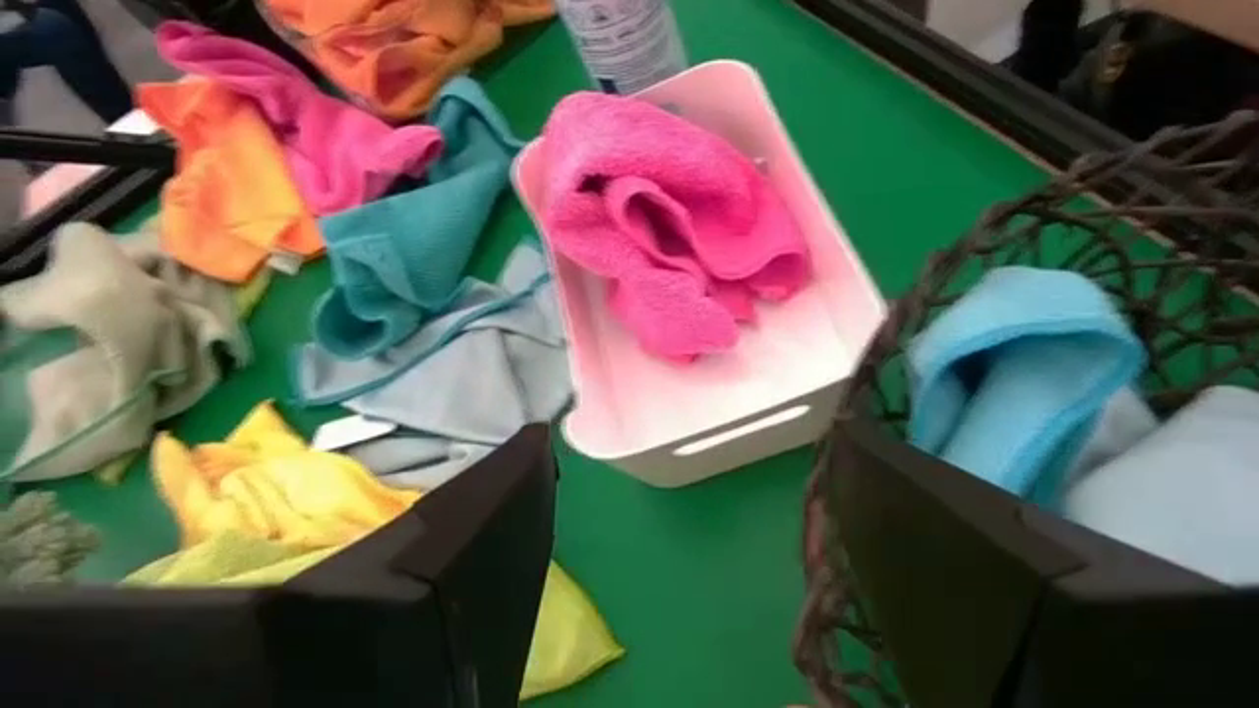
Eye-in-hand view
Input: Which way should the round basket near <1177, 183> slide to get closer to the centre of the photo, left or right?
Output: left
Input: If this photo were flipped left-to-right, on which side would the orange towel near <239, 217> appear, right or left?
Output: right
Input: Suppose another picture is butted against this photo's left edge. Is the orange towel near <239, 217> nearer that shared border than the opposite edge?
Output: yes
